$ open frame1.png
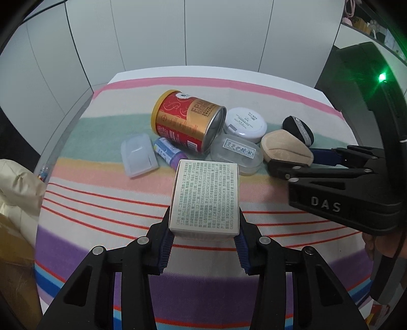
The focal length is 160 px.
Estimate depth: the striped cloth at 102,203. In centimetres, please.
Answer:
14.2cm
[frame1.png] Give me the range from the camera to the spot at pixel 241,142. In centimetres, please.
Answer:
16.4cm
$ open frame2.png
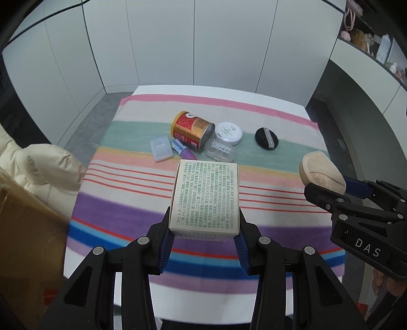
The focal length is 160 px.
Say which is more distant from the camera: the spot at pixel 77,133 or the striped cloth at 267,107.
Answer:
the spot at pixel 77,133
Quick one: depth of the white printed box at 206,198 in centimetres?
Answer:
9.6cm
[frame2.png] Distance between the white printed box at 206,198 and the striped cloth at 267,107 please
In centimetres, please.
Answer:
38.6cm
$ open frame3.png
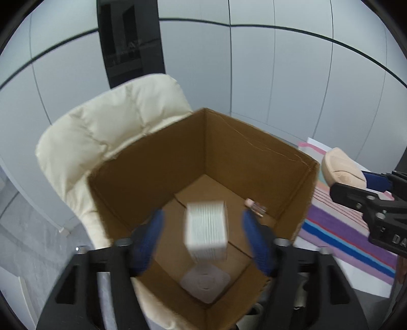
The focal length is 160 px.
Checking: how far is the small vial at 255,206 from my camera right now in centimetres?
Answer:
38.3cm
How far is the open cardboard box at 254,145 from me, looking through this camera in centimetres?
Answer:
30.6cm
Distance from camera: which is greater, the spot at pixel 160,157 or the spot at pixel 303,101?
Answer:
the spot at pixel 303,101
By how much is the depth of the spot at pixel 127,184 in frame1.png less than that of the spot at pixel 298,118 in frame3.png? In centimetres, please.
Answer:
94.2cm
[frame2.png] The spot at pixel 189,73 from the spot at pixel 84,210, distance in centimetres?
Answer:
110.0cm
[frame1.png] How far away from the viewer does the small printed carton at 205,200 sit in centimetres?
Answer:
9.6cm
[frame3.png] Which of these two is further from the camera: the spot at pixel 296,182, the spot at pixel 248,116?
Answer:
the spot at pixel 248,116
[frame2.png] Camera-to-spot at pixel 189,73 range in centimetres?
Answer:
97.6cm
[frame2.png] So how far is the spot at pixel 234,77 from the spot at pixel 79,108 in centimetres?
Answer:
125.5cm
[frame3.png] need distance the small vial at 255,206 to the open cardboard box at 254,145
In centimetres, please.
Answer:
17.0cm
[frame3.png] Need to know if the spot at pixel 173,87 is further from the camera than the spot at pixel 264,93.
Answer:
no
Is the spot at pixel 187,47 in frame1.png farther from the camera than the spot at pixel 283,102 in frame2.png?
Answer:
yes
